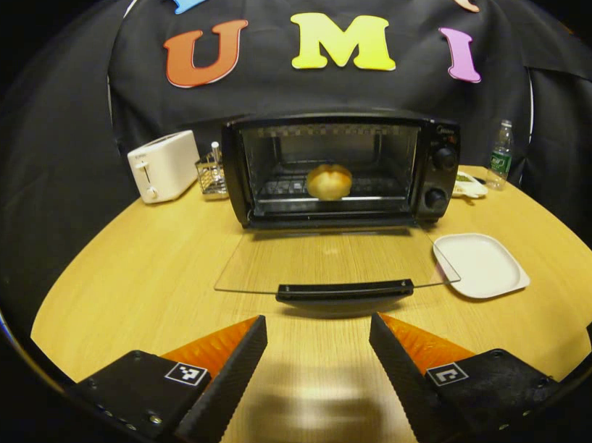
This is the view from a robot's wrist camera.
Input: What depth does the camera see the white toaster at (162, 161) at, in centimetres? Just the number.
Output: 41.1
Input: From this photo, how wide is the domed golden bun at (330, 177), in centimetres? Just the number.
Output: 6.5
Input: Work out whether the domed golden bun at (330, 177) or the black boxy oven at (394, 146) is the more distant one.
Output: black boxy oven
